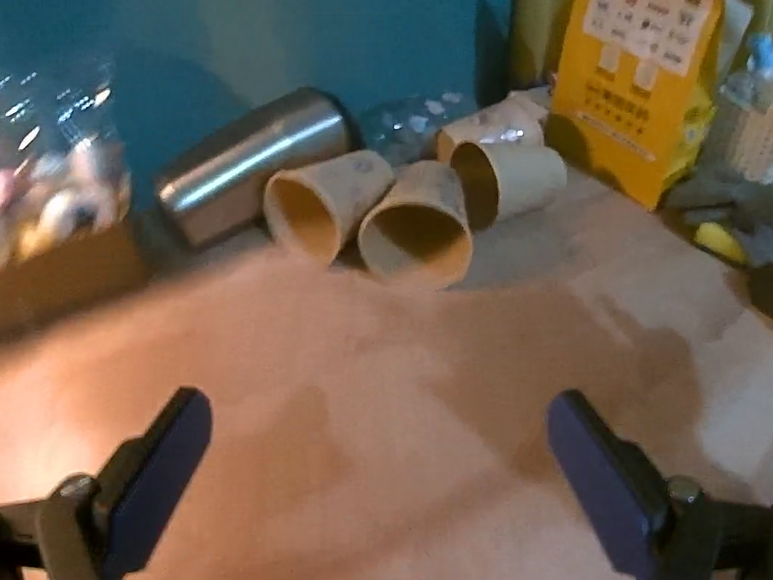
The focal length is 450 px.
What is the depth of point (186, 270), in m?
0.323
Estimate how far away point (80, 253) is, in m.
0.265
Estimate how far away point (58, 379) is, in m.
0.246
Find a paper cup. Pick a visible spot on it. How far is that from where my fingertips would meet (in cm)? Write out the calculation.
Where the fingertips would meet: pixel (375, 392), depth ≈ 13.1 cm
Paper cup: pixel (307, 222), depth ≈ 33.2 cm
Forward = object depth - fingertip depth = 33.2 - 13.1 = 20.1 cm
Right of the fingertips ≈ -5.1 cm
Down from the fingertips ≈ -7.5 cm
Straight-line distance = √(forward² + right² + down²) = √(20.1² + (-5.1)² + (-7.5)²) = 22.1 cm
